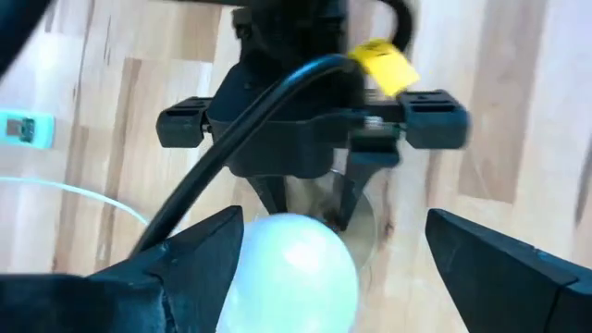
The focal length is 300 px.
Prompt: depth of pixel (93, 107)
Measure in cm. Just the number.
Response: 28.5

Prompt: how far is pixel (523, 314) from pixel (198, 93) in real life
Measure in cm. Just the number.
Response: 27.0

Prompt: Can you see whether pixel (171, 187) or pixel (523, 314) is farther from the camera?
Response: pixel (171, 187)

Prompt: For this image, determine the depth of pixel (398, 203). Measure in cm. Just the number.
Response: 24.9

Prompt: What depth would a depth sensor at the camera report for pixel (506, 30) (cm)? Just the number.
Response: 23.9

Prompt: What is the depth value of pixel (372, 30) (cm)? Just the number.
Response: 25.3

